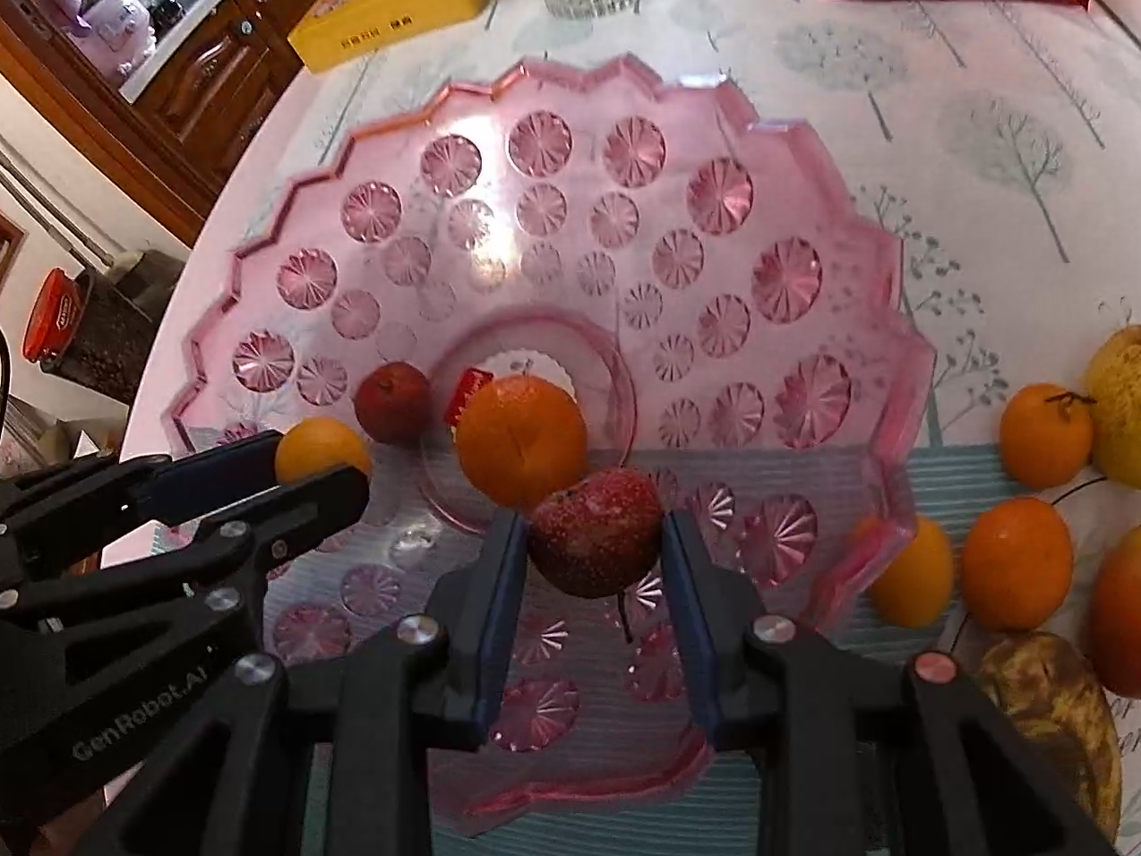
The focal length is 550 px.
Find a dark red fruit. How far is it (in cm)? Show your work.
Location: (597, 532)
Endpoints: (537, 568), (659, 505)
Size in pixels = sqrt((659 - 537)^2 + (568 - 505)^2) = 137 px
True size ≈ 3.1 cm
Depth = focal length * true size / size in pixels = 550 * 3.1 / 137 = 12.4 cm
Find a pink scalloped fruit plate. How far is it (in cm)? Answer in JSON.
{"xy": [613, 225], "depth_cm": 22.2}
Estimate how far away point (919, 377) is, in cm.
12.2
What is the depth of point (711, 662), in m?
0.074
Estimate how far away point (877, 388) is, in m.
0.132
